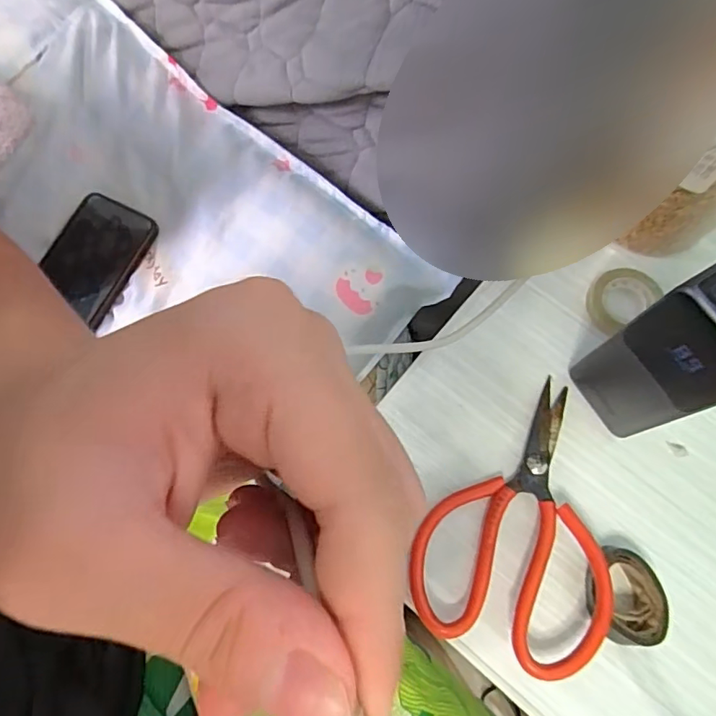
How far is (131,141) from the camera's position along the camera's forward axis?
0.448m

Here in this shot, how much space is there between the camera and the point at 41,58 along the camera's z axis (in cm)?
44.5

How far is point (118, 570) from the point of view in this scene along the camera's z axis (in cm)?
8.4

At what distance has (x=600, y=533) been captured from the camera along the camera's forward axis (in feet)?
1.022

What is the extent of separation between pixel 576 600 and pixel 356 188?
33.9cm

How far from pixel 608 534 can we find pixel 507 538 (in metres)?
0.062

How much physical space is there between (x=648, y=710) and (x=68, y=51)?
2.079ft

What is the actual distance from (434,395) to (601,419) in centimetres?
10.8

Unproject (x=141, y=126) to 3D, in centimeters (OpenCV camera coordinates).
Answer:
(-18.8, -20.0, 44.7)

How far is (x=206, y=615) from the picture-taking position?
0.087m

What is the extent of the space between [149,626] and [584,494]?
0.963 ft

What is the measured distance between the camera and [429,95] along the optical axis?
1.098 ft

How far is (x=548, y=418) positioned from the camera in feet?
1.077

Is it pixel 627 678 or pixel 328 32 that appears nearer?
pixel 627 678

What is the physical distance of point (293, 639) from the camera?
0.288 ft

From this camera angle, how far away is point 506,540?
0.306m

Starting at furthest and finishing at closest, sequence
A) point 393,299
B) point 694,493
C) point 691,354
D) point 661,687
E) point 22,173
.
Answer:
point 22,173
point 393,299
point 694,493
point 661,687
point 691,354

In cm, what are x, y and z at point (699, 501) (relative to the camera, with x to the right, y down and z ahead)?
(21.2, 8.9, 32.0)

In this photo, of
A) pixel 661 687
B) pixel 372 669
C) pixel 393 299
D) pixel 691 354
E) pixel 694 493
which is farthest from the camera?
pixel 393 299

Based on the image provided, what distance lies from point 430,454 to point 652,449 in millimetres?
143

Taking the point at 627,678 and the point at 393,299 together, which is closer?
the point at 627,678

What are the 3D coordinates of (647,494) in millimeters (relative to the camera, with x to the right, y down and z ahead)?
(180, 85, 321)
